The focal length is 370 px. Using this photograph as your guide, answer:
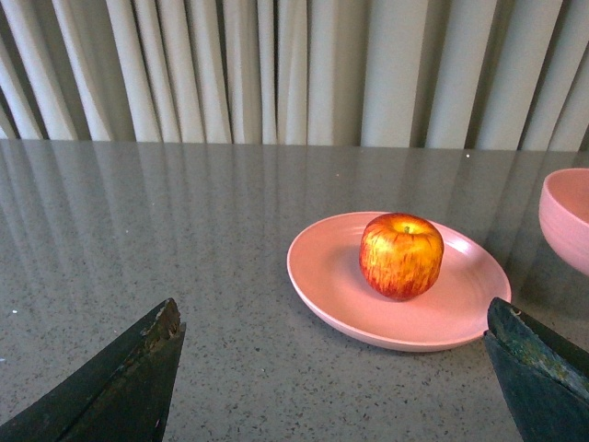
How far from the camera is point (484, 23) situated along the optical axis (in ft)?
1.949

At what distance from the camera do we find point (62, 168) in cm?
60.7

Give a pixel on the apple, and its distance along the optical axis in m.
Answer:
[402, 255], 0.289 m

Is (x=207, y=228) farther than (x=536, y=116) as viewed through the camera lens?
No

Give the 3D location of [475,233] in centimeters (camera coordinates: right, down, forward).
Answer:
(21.8, 0.9, 43.9)

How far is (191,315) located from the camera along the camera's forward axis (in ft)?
1.020

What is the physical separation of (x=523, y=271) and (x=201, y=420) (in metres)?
0.335

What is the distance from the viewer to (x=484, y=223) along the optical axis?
460 mm

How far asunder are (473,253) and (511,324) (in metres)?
0.297

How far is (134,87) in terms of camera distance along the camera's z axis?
671 mm

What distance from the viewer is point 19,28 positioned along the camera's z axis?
0.615 meters

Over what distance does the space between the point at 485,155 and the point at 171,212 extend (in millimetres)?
574

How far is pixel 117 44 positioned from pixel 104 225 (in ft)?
1.241

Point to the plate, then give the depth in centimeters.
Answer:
(322, 267), 36.0 centimeters

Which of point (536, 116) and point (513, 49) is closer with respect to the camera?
point (513, 49)

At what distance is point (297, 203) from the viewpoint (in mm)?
500

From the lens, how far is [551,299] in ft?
1.099

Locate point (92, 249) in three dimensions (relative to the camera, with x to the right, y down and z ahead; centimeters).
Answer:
(-22.0, 2.5, 39.8)
